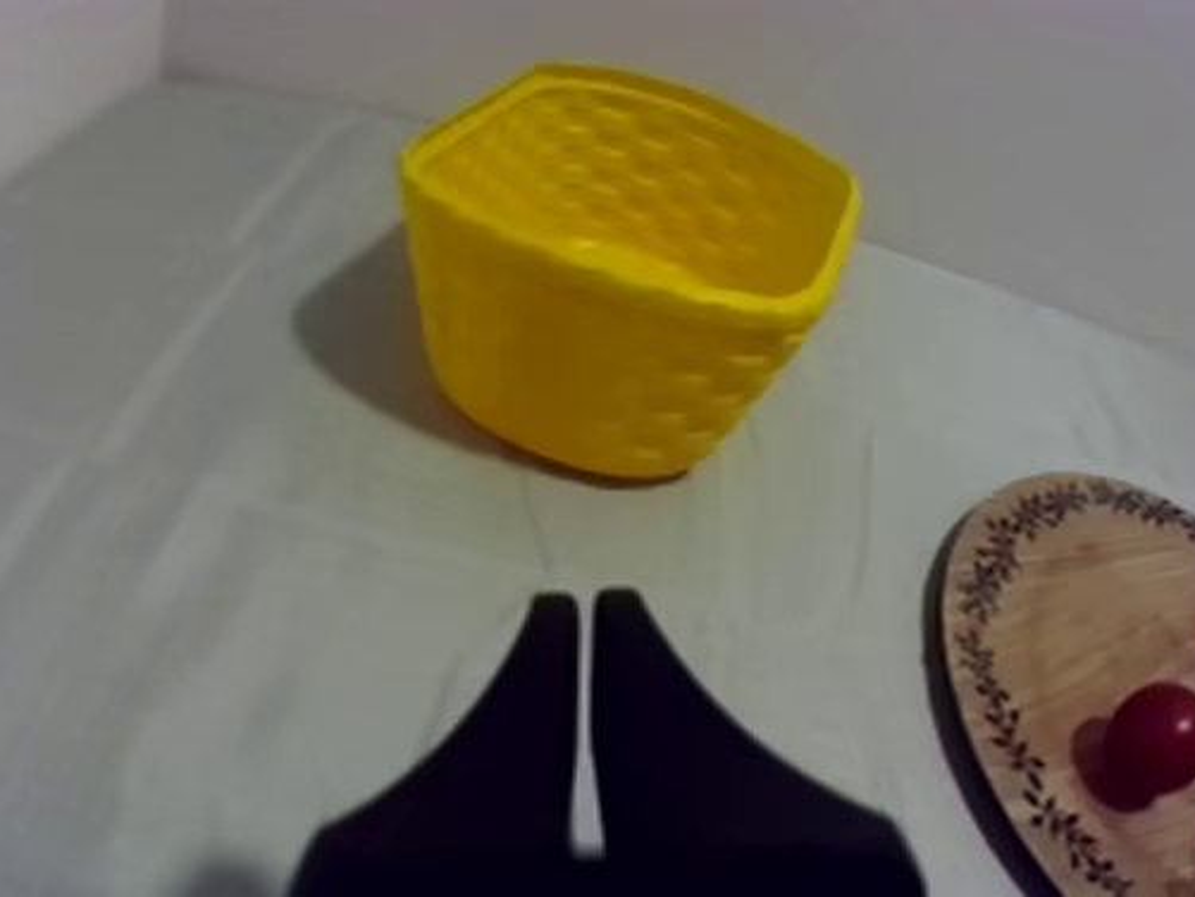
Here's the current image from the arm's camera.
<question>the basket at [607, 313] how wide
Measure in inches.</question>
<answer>7.2</answer>
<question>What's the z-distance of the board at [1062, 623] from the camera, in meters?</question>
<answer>0.407</answer>
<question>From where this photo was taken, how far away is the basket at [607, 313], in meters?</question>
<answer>0.355</answer>
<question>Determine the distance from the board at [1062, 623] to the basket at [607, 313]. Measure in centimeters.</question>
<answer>27.3</answer>
